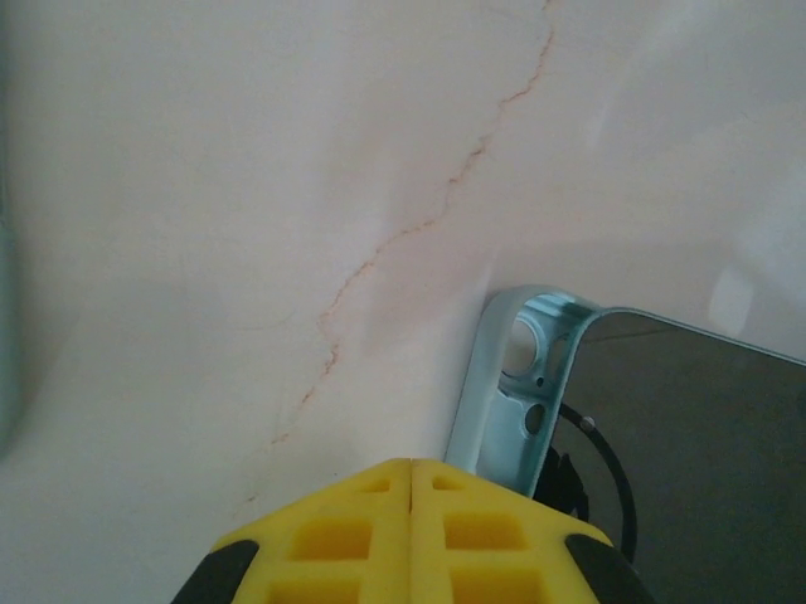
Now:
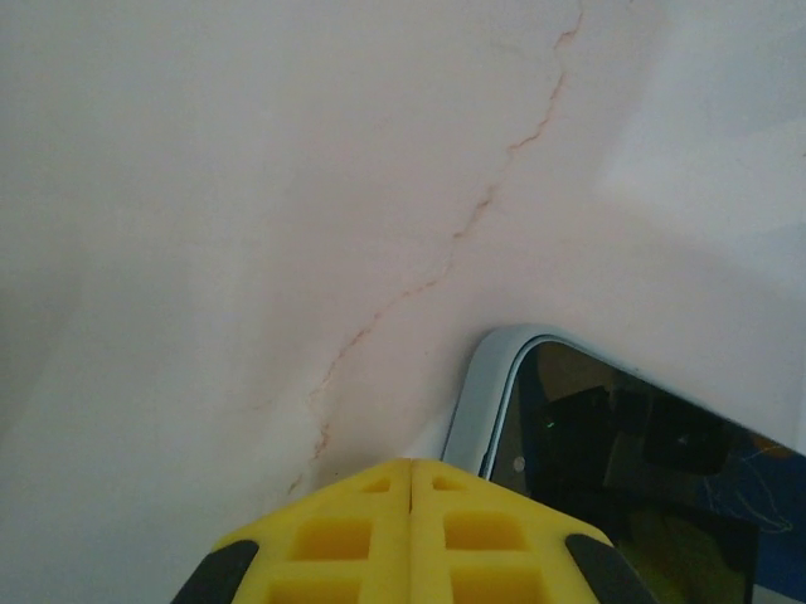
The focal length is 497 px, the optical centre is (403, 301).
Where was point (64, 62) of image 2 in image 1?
[105, 32]
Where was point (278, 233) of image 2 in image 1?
[288, 176]
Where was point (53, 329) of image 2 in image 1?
[103, 251]
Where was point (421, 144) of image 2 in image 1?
[415, 98]
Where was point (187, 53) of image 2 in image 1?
[205, 23]
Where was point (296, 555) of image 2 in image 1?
on the gripper
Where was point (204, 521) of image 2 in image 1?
[231, 420]
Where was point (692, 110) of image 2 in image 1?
[689, 65]
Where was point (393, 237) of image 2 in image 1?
[392, 181]
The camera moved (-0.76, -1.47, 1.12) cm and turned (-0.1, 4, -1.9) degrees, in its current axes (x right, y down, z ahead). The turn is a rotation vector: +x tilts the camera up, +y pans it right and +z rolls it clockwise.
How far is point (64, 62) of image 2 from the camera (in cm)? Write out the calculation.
Same point in image 1: (105, 32)
Lens distortion: small
Without the rotation = (105, 32) rotated by (0.1, -4, 1.9) degrees = (65, 8)
Shift in y = 8 - 62 = -54 px
Pixels from centre = 8 - 301 = -293 px
Depth = (focal length · move down - pixels from centre · move ahead) / shift = (497 · (-1.47) - (-293) · 1.12) / (-54) = (-730.59 - (-328.16)) / (-54) = -402.43 / (-54) = 7.5 cm
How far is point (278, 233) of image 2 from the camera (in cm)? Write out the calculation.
Same point in image 1: (288, 176)
Lens distortion: small
Without the rotation = (288, 176) rotated by (0.1, -4, 1.9) degrees = (255, 168)
Shift in y = 168 - 233 = -65 px
Pixels from centre = 168 - 301 = -133 px
Depth = (focal length · move down - pixels from centre · move ahead) / shift = (497 · (-1.47) - (-133) · 1.12) / (-65) = (-730.59 - (-148.96)) / (-65) = -581.63 / (-65) = 8.9 cm
